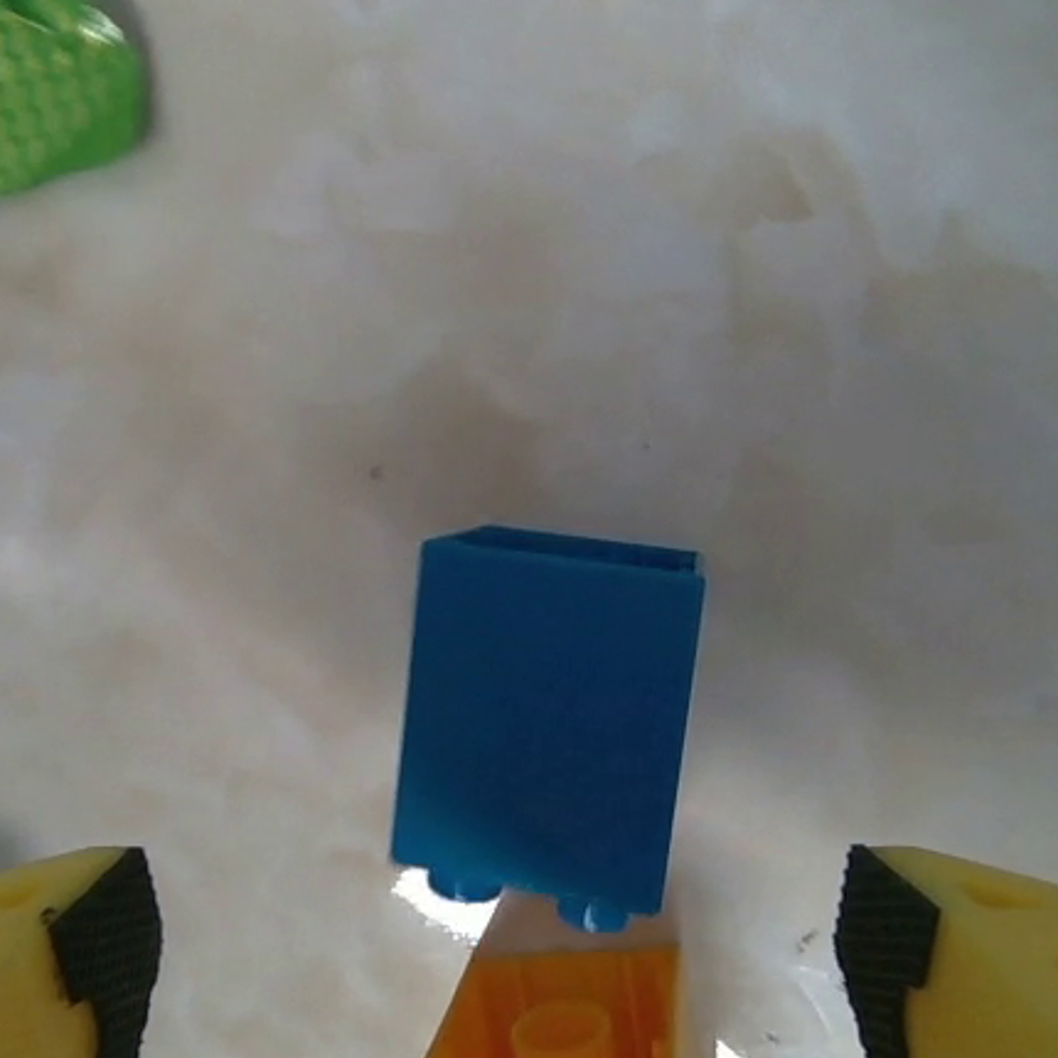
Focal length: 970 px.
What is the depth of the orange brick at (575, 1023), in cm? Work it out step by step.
True size ≈ 3.0 cm
Edges: (444, 1023), (675, 1023)
Size in pixels = 675 − 444 = 231 px
Distance from the camera = focal length × true size ÷ size in pixels = 970 × 3.0 ÷ 231 = 12.6 cm
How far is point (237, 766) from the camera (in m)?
0.15
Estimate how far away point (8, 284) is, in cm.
15.3
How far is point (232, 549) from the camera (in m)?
0.15
